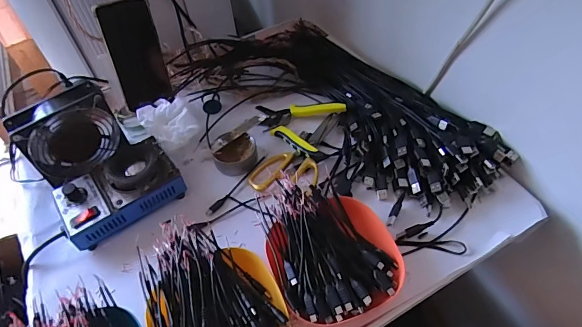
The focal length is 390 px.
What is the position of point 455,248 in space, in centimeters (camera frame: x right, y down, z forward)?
(19.3, 9.9, 46.1)

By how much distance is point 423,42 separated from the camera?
2.004ft

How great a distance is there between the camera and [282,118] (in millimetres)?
608

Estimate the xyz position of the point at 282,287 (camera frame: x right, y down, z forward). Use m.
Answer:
(-0.009, 0.130, 0.415)

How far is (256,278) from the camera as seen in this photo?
17.26 inches

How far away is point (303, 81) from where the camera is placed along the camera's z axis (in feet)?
2.119

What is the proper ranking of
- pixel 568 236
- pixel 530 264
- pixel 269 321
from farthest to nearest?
pixel 530 264, pixel 568 236, pixel 269 321

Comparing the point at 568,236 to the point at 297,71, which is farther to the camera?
the point at 297,71

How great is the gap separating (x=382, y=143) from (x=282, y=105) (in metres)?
0.179

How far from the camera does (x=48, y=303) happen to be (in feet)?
1.362

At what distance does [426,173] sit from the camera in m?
0.499

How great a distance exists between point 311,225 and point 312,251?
1.20 inches

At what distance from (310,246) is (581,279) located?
0.364 m

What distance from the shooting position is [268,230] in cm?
45.8

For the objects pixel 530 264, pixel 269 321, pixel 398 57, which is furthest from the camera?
pixel 398 57

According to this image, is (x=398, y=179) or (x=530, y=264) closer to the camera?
(x=398, y=179)

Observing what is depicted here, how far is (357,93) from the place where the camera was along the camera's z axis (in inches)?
24.18

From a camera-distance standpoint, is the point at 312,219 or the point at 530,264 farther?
the point at 530,264

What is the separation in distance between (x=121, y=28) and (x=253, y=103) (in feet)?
0.736

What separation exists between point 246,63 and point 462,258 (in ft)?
1.377

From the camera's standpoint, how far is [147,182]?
20.31 inches

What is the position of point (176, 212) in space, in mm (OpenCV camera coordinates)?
(-152, 65, 525)

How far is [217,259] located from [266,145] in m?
0.210
